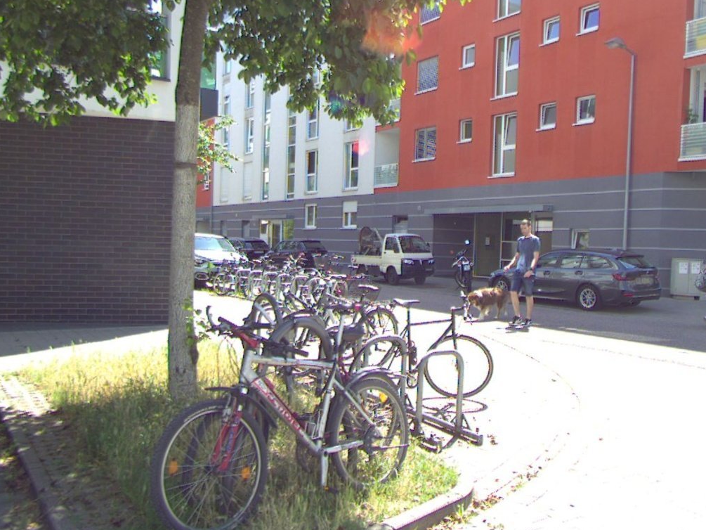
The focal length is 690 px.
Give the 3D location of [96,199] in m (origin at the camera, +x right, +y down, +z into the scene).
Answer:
(-3.87, -0.95, 10.29)

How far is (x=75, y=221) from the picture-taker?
10.3 metres

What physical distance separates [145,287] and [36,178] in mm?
2204

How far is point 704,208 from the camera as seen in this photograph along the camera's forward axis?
2040 cm

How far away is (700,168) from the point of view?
20.4 metres

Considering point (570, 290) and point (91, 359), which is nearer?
point (91, 359)

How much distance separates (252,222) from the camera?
143 feet

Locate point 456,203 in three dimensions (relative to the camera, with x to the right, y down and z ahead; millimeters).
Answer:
(4018, -2286, 27022)

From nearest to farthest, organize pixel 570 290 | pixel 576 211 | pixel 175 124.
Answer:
pixel 175 124, pixel 570 290, pixel 576 211

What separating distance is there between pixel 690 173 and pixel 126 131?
16.6 m

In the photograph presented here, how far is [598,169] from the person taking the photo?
2229 cm

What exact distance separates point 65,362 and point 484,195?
21.8 metres

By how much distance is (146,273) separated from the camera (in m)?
10.5

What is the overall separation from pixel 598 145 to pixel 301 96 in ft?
57.6

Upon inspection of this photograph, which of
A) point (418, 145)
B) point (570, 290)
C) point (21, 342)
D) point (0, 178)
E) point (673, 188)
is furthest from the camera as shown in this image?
point (418, 145)

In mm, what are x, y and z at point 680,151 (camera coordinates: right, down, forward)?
(9271, -3095, 19988)

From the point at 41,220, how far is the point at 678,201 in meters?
17.6

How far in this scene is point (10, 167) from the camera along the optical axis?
997 centimetres

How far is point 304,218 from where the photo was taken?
126 feet

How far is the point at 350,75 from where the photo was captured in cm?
404

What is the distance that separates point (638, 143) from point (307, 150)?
2059 centimetres

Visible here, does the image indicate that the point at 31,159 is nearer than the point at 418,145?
Yes

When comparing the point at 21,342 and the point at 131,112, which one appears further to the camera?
the point at 131,112
